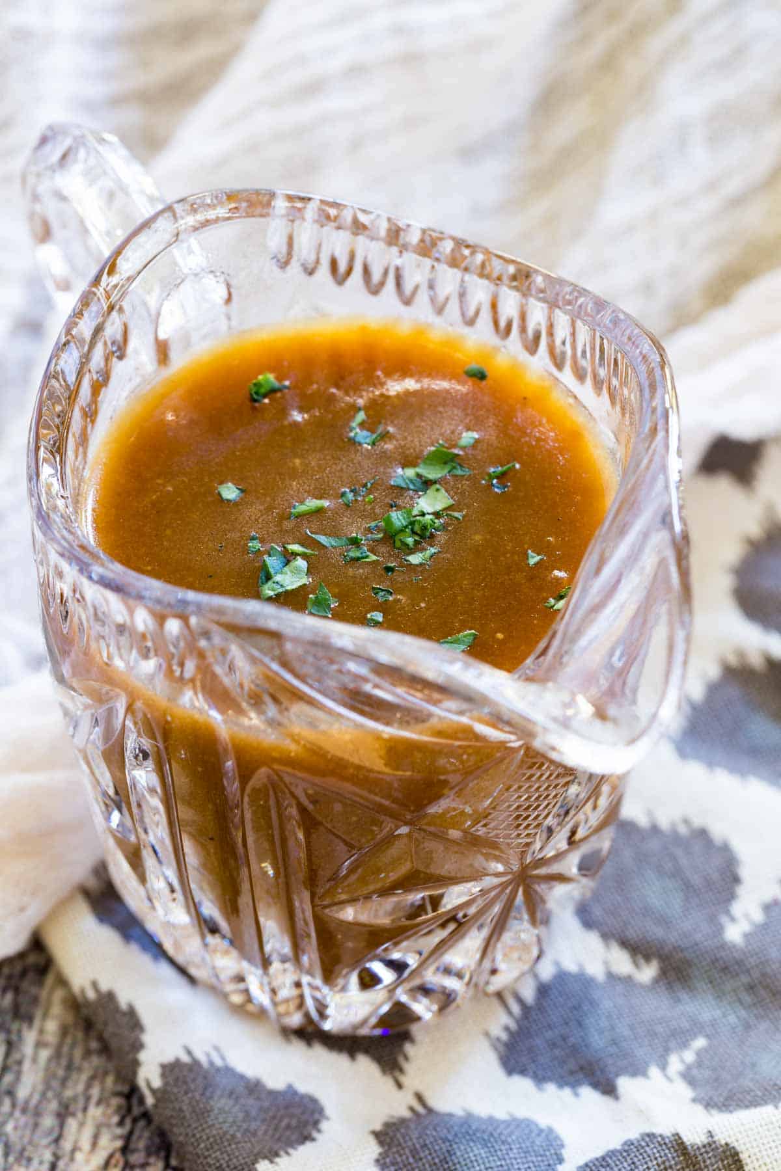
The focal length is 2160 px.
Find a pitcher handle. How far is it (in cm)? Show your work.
Location: (81, 204)
Opposite edges: (62, 309), (95, 131)
Apparent size = sqrt((95 - 62)^2 + (309 - 131)^2) = 181 px
True size: about 2.8 cm
Distance from the camera = focal length * true size / apparent size = 2160 * 2.8 / 181 = 33.4 cm
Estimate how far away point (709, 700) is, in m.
0.36
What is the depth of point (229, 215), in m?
0.33
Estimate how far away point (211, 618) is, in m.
0.26
